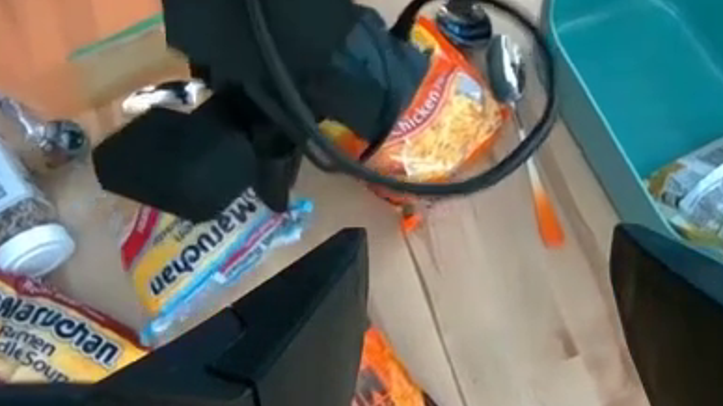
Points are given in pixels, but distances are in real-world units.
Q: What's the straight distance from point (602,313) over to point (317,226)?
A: Just about 21.2 cm.
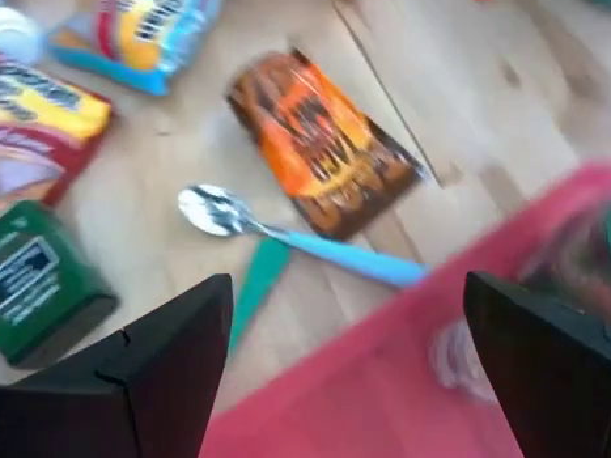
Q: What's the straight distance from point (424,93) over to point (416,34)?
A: Just about 5.0 cm.
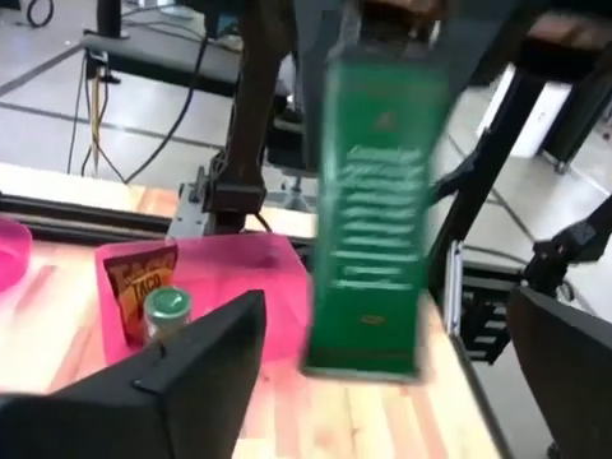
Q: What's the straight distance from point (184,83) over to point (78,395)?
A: Just about 103.0 cm.
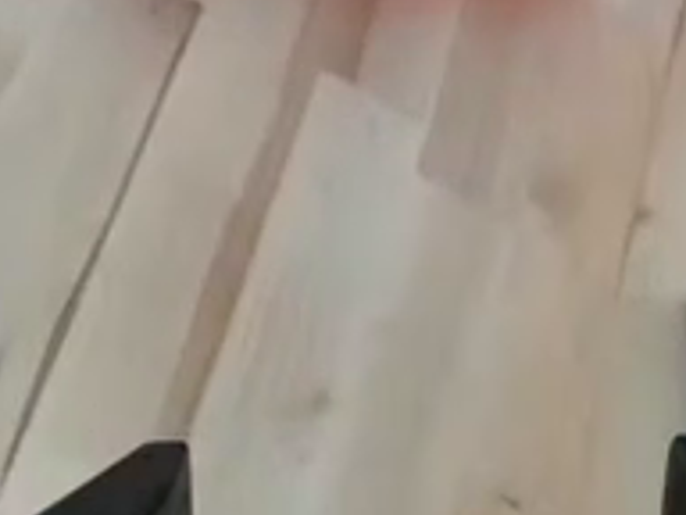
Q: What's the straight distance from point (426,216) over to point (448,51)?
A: Just about 6.7 cm.
